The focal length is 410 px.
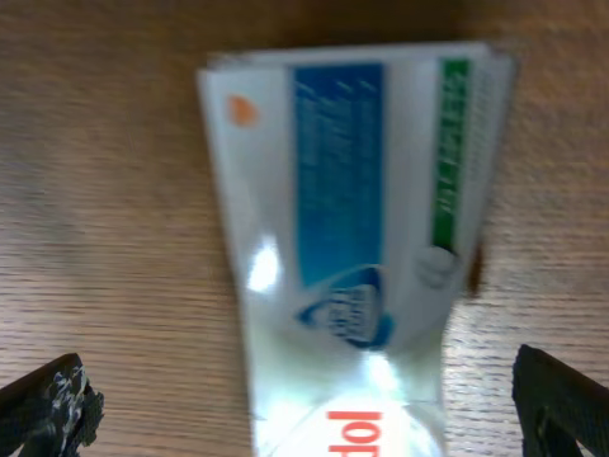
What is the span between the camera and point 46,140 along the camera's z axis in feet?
0.325

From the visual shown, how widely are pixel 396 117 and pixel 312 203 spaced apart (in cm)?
1.9

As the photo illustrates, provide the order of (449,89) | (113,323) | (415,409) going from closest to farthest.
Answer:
(449,89) → (415,409) → (113,323)

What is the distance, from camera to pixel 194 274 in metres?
0.113

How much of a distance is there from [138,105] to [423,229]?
71 mm

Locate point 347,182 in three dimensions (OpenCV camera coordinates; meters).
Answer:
(0.007, -0.007, 0.067)

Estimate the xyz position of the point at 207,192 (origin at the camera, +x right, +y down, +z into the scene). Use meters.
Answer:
(-0.025, -0.009, 0.103)

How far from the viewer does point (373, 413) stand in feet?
0.279

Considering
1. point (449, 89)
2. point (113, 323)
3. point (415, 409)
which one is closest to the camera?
point (449, 89)

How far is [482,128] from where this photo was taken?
0.221 ft

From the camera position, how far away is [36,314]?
11.9cm

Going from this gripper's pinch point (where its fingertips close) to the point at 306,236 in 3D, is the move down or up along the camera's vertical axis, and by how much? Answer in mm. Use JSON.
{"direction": "up", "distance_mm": 33}

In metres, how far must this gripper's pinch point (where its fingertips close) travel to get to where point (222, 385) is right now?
0.041

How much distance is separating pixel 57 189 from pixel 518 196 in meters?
0.116

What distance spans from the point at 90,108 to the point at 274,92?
5.8 centimetres

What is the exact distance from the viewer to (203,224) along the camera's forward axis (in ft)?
0.350

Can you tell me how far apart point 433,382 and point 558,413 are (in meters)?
0.021

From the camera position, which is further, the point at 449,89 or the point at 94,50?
the point at 94,50

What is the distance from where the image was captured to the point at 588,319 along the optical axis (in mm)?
115

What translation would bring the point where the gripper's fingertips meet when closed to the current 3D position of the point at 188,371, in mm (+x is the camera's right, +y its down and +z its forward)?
(-31, 10, 31)

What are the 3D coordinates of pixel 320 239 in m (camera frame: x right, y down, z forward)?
(0.003, 0.002, 0.070)

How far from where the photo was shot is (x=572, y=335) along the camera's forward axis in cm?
11.7

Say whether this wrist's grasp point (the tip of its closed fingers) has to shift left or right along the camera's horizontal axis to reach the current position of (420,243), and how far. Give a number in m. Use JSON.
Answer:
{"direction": "right", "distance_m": 0.025}

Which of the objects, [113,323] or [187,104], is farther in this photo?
[113,323]

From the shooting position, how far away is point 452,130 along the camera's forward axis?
66 mm

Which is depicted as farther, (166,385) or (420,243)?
(166,385)
